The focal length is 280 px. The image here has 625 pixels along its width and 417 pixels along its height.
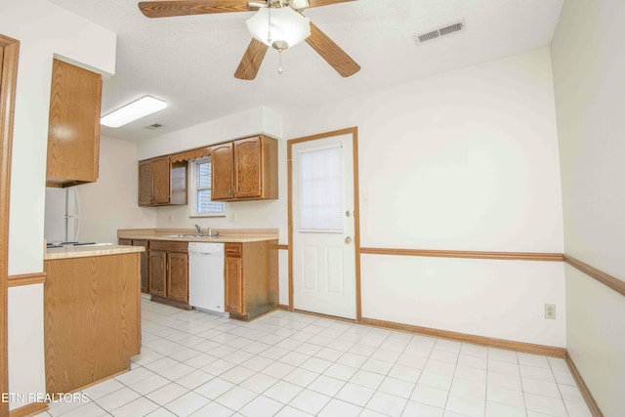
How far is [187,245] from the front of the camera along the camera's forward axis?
3.69m

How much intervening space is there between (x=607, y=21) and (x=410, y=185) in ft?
5.51

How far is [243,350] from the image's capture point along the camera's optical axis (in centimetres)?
249

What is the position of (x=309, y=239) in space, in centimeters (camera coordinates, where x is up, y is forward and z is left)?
(-38, 347, 4)

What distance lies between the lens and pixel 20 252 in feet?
5.41

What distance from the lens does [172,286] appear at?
3.84 metres

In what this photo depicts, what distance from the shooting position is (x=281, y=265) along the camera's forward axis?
370 centimetres

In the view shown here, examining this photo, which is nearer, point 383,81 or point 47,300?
point 47,300

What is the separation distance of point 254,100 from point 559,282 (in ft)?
11.1

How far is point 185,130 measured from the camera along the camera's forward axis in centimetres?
432

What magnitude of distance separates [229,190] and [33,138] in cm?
218

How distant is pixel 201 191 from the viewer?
4688mm

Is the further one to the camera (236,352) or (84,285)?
(236,352)

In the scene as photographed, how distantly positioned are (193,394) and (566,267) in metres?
2.84

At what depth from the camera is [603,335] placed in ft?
4.87

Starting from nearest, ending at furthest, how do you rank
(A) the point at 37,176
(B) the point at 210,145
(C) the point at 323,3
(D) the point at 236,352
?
(C) the point at 323,3 → (A) the point at 37,176 → (D) the point at 236,352 → (B) the point at 210,145

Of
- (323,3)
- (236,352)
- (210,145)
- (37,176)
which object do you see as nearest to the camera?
(323,3)

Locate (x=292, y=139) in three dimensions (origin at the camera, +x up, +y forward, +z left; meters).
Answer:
(0.89, 3.64, 0.26)

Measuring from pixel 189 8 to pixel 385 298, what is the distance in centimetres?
282

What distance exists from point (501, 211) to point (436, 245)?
616mm

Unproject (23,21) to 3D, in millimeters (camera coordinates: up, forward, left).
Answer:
(1116, 1693, 1726)

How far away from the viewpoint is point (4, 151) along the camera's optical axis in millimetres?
1596

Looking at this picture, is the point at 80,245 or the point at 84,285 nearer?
the point at 84,285
